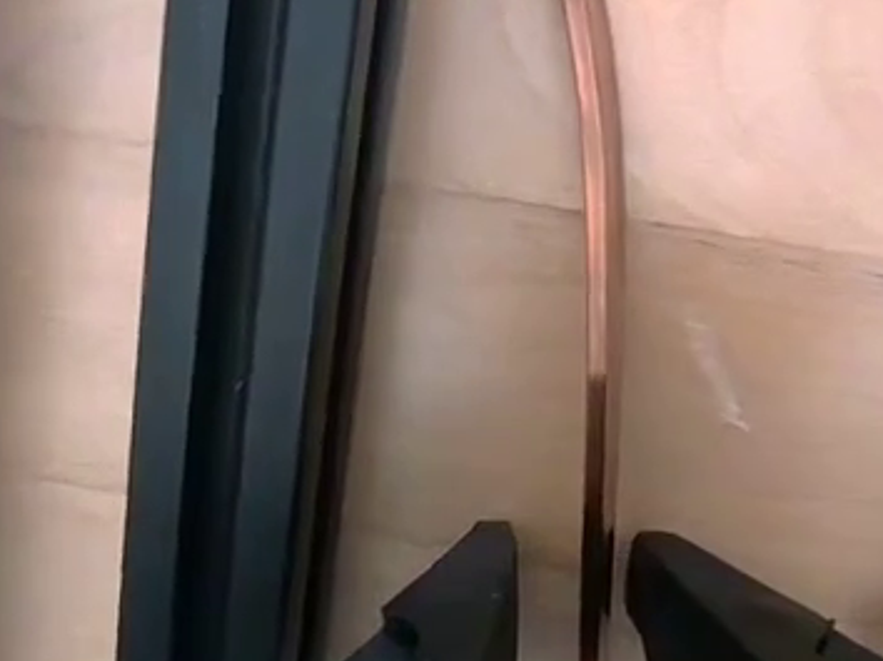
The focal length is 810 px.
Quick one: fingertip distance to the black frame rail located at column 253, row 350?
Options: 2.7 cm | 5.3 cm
5.3 cm

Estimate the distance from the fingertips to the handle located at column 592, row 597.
0.8 cm

